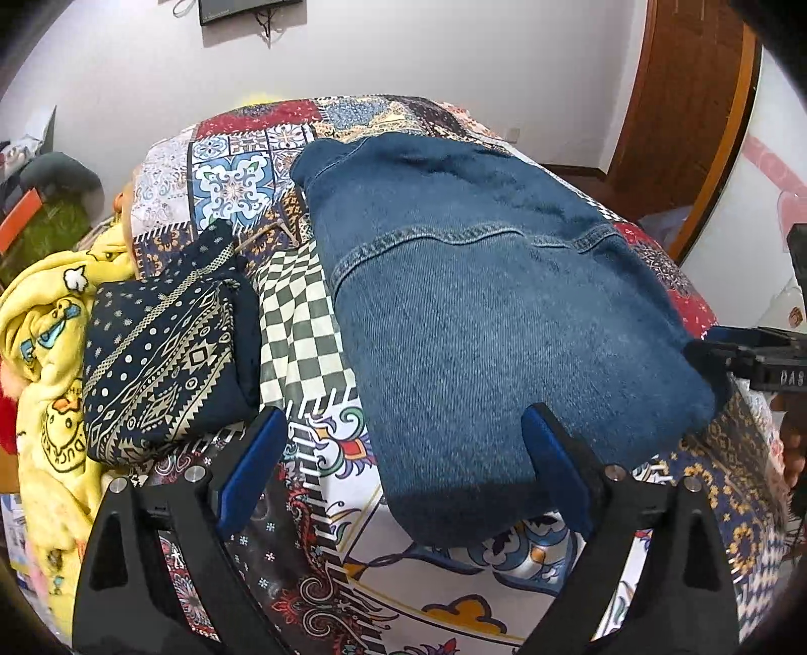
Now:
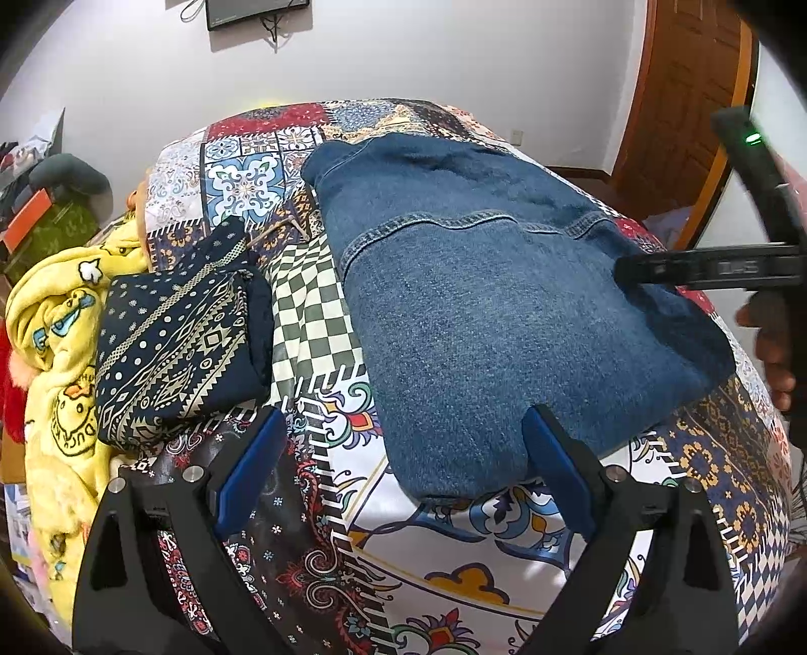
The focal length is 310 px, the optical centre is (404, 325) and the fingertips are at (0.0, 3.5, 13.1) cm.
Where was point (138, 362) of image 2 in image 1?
[124, 377]
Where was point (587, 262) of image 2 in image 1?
[596, 282]
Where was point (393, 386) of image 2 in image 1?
[391, 427]
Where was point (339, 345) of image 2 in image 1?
[329, 366]
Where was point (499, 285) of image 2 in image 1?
[507, 316]
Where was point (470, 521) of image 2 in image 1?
[468, 553]
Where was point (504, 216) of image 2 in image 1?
[510, 229]
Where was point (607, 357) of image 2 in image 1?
[617, 393]
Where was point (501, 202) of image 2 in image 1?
[505, 210]
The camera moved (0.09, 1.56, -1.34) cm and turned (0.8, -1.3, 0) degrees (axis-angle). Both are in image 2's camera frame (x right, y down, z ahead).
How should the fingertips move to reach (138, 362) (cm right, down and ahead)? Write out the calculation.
Same point in image 1: (124, 377)
Lens distortion: too large to triangulate
Depth by eye ≈ 21.3 cm
Right of the camera ≈ -25.3 cm
Down from the camera ≈ 3.5 cm
From the fingertips = (right, down, depth) - fingertips = (-25.3, 3.5, 21.3) - (0.0, 3.5, 13.1) = (-25.3, 0.0, 8.2) cm
Is that point where the fingertips would close? no
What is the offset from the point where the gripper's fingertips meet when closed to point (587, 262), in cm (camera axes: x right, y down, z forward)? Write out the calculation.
Same point in image 1: (596, 282)
Lens distortion: too large to triangulate
Depth by eye ≈ 17.3 cm
Right of the camera ≈ 11.9 cm
Down from the camera ≈ -4.1 cm
From the fingertips = (right, down, depth) - fingertips = (11.9, -4.1, 17.3) - (0.0, 3.5, 13.1) = (11.9, -7.6, 4.2) cm
Is that point where the fingertips would close? no
